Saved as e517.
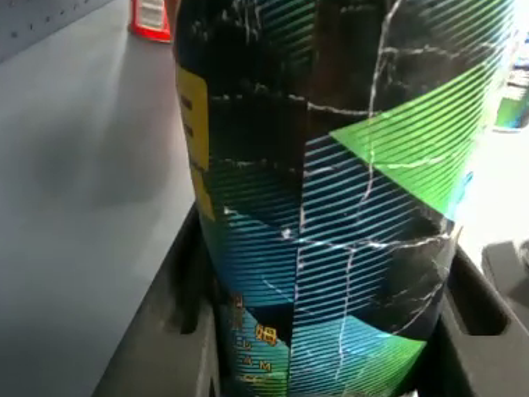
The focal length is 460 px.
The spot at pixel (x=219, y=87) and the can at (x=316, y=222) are 1 inch apart.
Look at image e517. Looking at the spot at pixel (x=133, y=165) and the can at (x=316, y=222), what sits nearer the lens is the can at (x=316, y=222).
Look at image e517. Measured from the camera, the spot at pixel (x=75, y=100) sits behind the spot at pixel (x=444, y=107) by 12 inches.
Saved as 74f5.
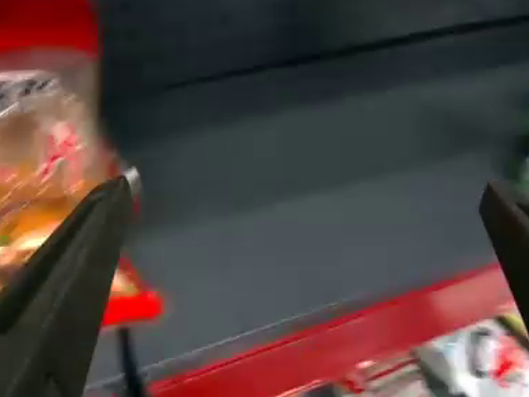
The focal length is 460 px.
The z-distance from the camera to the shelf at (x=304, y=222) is 15 inches.
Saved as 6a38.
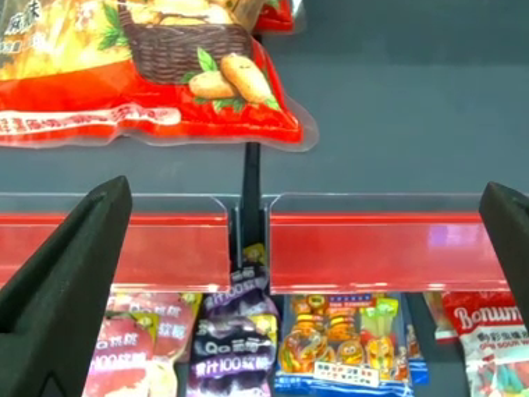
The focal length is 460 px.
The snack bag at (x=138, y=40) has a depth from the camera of 9 inches.
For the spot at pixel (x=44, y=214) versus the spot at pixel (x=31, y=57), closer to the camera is the spot at pixel (x=44, y=214).
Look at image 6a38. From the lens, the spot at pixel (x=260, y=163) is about 9 inches away.
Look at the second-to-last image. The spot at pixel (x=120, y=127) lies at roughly 20 inches from the camera.
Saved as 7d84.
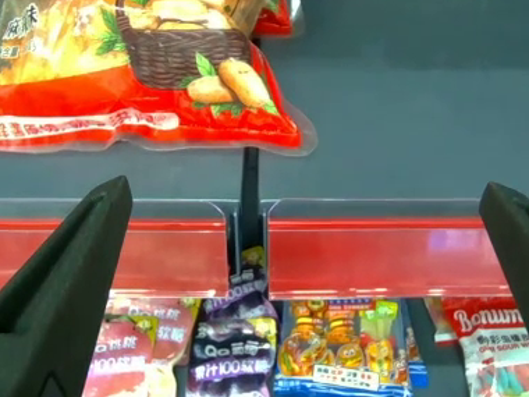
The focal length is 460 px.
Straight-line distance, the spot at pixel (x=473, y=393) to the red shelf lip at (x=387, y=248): 17 inches.
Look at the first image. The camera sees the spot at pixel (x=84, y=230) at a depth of 10 inches.
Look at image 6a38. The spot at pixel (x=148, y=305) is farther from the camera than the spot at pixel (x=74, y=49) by 14 inches.
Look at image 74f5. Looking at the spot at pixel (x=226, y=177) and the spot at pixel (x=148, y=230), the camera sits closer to the spot at pixel (x=148, y=230).
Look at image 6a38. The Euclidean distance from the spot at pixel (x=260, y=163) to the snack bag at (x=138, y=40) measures 3 inches.
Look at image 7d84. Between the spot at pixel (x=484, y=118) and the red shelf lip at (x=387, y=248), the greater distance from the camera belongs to the spot at pixel (x=484, y=118).
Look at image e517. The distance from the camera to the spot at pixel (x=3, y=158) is 11 inches.
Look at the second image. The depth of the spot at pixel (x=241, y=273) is 13 inches.
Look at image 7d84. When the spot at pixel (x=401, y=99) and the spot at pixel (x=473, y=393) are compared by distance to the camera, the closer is the spot at pixel (x=401, y=99).
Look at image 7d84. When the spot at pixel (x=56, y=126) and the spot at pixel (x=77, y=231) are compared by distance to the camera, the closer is the spot at pixel (x=77, y=231).
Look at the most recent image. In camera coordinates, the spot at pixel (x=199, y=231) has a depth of 8 inches.
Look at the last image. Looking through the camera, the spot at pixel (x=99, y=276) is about 4 inches away.
